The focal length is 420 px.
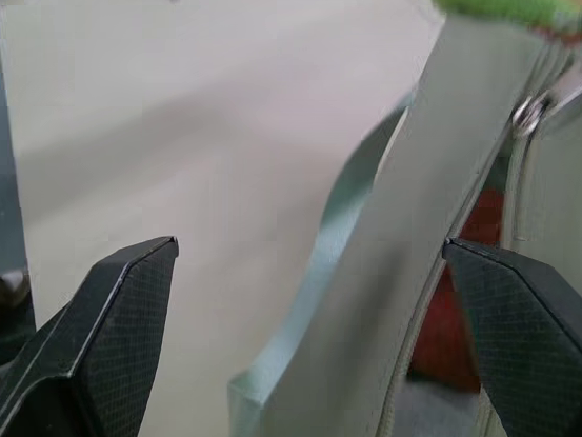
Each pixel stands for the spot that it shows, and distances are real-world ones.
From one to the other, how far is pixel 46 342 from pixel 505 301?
0.079 metres

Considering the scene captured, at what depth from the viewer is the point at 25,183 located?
31.5cm

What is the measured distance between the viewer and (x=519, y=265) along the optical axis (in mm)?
79

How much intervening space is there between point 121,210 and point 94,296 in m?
0.245

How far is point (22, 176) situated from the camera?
0.319 meters

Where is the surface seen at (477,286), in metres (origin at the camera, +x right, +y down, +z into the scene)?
(0.040, 0.015, 0.090)

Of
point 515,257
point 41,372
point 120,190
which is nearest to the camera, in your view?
point 41,372

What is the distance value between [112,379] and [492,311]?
71 millimetres

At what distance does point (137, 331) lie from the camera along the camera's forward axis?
71 millimetres

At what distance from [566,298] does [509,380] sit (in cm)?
1.8

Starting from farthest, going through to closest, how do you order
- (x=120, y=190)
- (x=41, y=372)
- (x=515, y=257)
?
(x=120, y=190)
(x=515, y=257)
(x=41, y=372)

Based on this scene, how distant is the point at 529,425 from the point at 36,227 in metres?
0.321

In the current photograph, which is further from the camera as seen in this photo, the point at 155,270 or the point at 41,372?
the point at 155,270

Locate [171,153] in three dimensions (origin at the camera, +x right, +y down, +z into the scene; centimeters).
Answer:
(-9.1, -4.9, 31.2)

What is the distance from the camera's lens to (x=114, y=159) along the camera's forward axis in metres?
0.316

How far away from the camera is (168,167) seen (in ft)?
1.004

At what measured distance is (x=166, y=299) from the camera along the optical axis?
9.0 cm

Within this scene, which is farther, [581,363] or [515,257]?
[515,257]

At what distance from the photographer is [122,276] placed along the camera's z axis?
2.78 inches

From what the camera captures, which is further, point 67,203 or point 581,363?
point 67,203

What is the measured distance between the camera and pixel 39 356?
0.057 metres

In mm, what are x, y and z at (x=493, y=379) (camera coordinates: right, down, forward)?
(39, 31, 82)

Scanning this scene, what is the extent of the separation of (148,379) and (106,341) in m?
0.018
